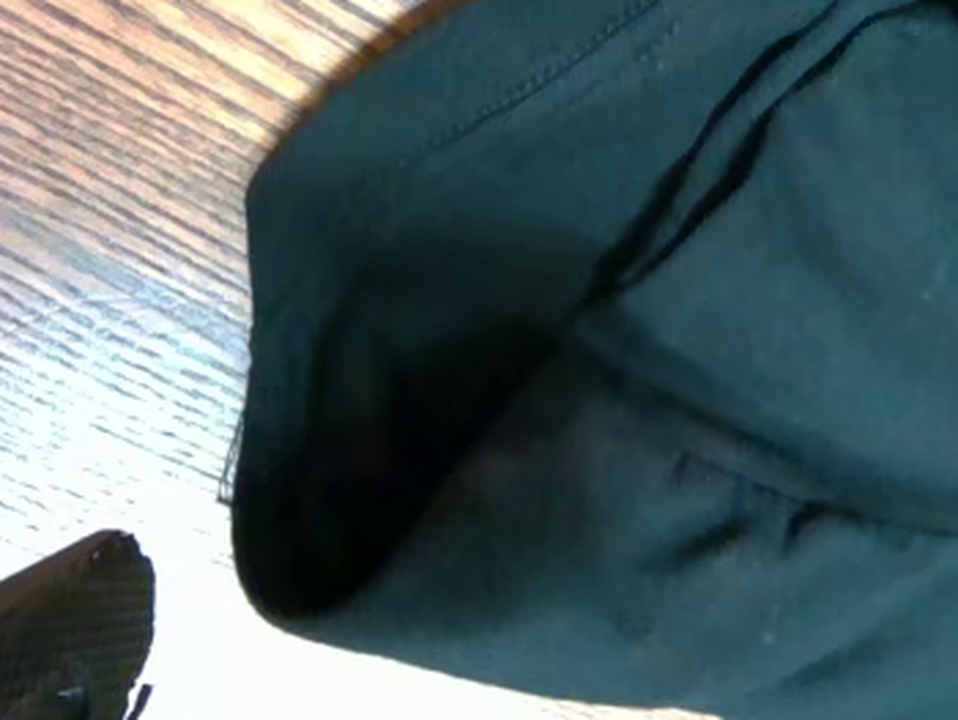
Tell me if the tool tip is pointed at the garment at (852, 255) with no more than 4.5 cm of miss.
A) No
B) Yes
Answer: A)
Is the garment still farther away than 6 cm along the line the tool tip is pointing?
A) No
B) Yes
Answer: B)
